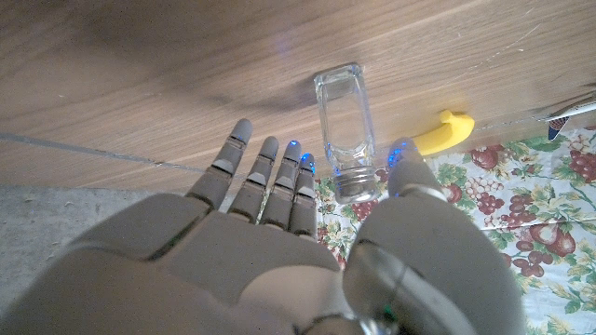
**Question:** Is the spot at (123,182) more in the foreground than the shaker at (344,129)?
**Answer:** no

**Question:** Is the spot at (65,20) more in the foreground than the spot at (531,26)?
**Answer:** yes

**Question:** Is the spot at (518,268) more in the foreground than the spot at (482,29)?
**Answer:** no

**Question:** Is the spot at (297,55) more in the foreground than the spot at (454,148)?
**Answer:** yes

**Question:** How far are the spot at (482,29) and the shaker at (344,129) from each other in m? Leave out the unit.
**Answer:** 0.117

